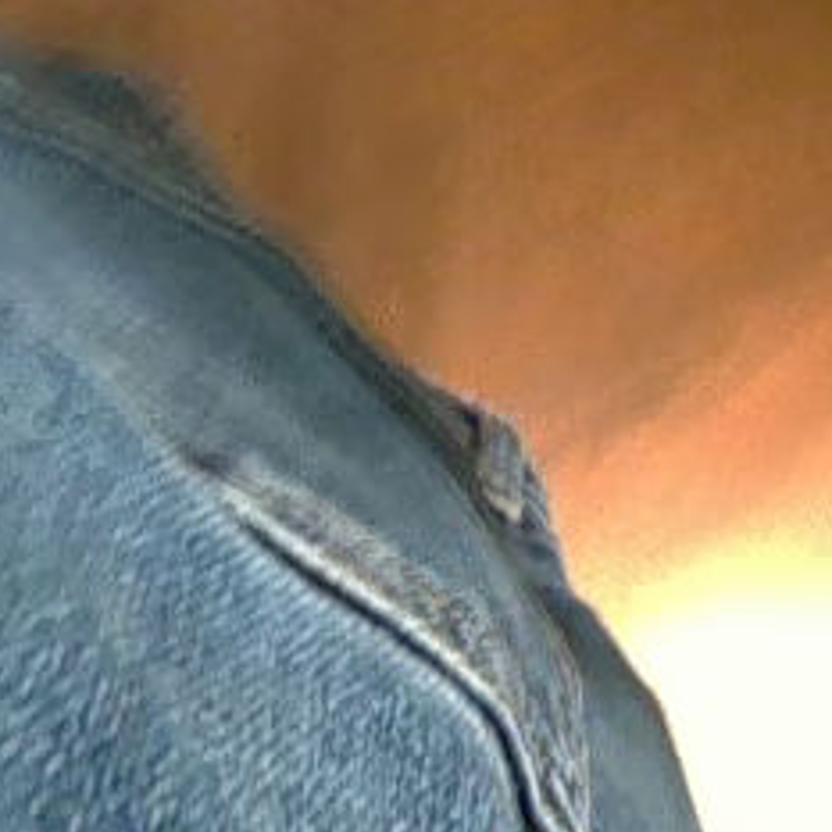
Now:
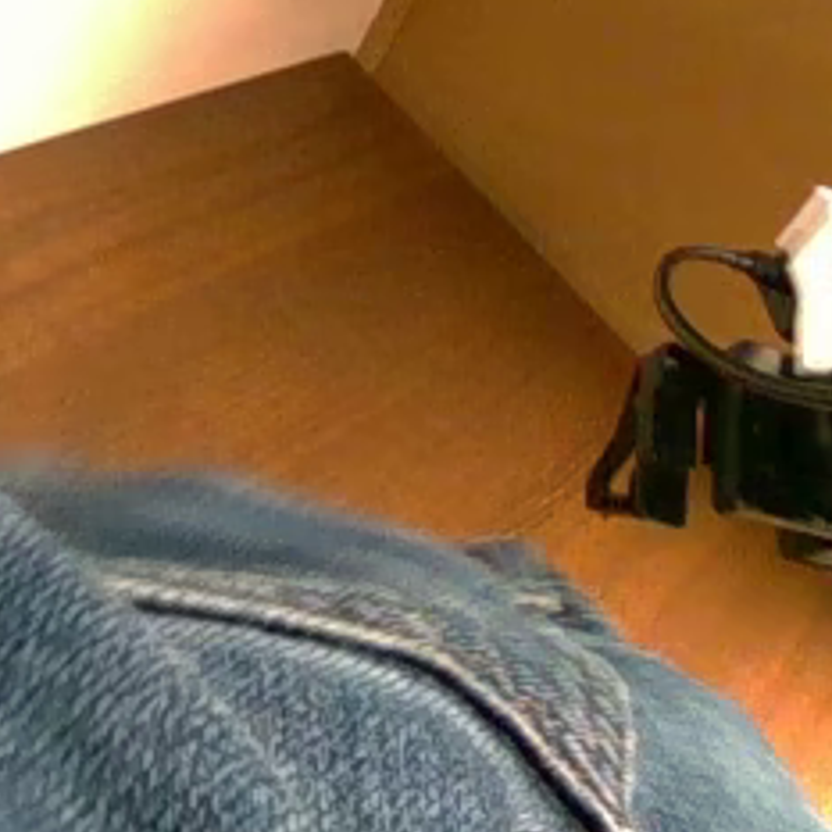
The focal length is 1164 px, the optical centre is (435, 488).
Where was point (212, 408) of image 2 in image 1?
out of view
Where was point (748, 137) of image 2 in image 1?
out of view
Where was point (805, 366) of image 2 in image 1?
out of view
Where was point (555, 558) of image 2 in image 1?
out of view
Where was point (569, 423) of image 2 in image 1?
out of view
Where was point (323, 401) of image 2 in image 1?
out of view
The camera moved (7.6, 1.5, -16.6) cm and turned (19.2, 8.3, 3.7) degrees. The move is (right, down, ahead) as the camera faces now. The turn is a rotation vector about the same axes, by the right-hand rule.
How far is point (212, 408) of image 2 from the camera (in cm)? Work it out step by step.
Same point in image 1: out of view, so can't triangulate
Depth by eye ~ 73.8 cm
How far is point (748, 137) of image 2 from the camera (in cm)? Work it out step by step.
Same point in image 1: out of view, so can't triangulate
Depth by eye ~ 84.1 cm
